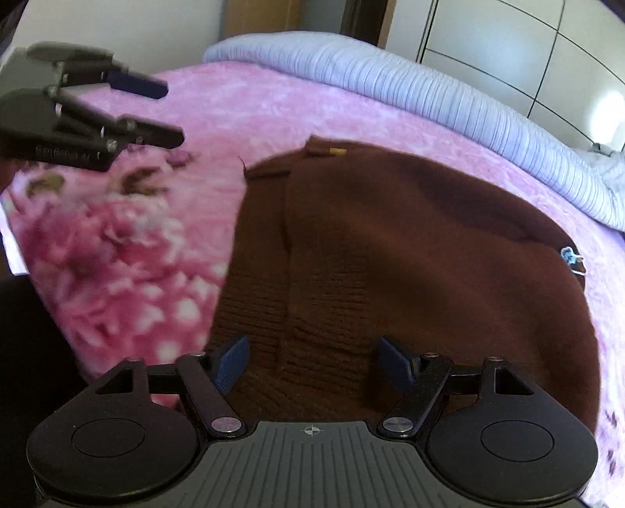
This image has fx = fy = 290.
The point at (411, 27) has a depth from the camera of 1179mm.
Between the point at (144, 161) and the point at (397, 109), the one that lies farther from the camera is the point at (397, 109).
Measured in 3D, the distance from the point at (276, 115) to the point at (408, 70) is 457mm.
